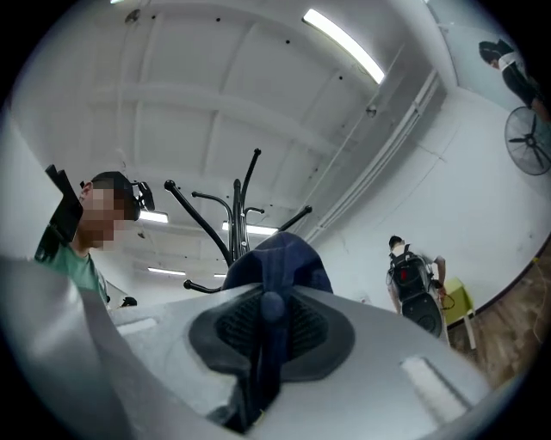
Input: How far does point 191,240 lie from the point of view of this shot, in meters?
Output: 3.50
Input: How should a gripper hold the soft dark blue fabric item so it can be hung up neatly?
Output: Gently, without crushing or twisting it
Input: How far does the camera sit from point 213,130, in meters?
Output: 1.93
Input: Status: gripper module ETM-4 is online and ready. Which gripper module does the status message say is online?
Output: The gripper module that is online is ETM-4.
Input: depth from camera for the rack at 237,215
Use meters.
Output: 0.36
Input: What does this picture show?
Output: A fisheye view from a gripper shows a dark blue fabric item in front of a black stand with curved arms, in a white room with several people and a fan.
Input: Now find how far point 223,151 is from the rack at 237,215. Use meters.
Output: 2.47
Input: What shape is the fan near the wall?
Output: Round
